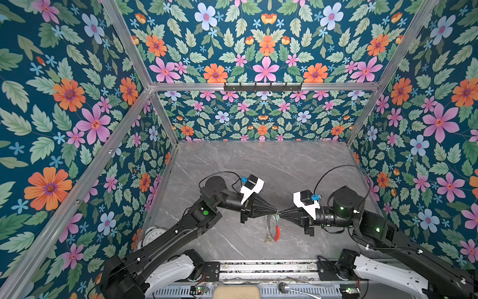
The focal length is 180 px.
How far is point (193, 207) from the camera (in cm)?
55.1
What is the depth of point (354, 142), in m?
1.227
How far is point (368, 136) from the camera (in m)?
1.075
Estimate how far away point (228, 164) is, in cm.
111.7
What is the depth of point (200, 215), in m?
0.535
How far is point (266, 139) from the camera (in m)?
1.264
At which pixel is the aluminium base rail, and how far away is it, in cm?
(308, 270), 76.5 cm
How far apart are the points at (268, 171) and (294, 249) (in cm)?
43.9
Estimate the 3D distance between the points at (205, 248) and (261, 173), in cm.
48.3
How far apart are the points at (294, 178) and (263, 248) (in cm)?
42.4
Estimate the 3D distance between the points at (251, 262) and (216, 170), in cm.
52.8
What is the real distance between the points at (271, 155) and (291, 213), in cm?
64.2
